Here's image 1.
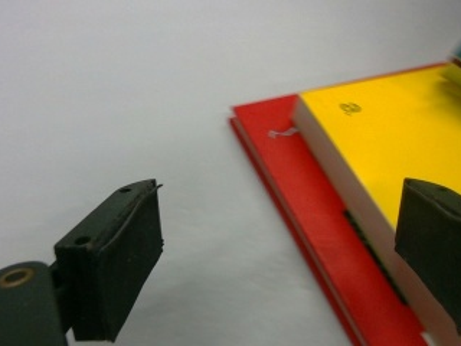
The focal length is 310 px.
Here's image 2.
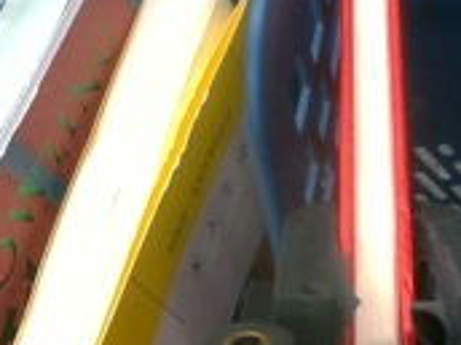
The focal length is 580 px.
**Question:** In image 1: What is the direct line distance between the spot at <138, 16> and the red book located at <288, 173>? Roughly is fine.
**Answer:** I get 156mm.

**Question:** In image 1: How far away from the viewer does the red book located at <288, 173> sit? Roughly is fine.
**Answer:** Looks like 138mm.

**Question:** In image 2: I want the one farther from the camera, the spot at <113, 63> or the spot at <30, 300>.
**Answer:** Probably the spot at <113, 63>.

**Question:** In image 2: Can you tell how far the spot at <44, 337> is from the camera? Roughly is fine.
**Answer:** Somewhere near 125mm.

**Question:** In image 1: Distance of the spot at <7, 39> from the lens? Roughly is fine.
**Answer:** 187mm from the camera.

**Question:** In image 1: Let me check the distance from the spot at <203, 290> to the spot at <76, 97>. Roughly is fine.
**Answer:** Best guess: 118mm.

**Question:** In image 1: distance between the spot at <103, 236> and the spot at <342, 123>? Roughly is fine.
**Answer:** I'd say 107mm.

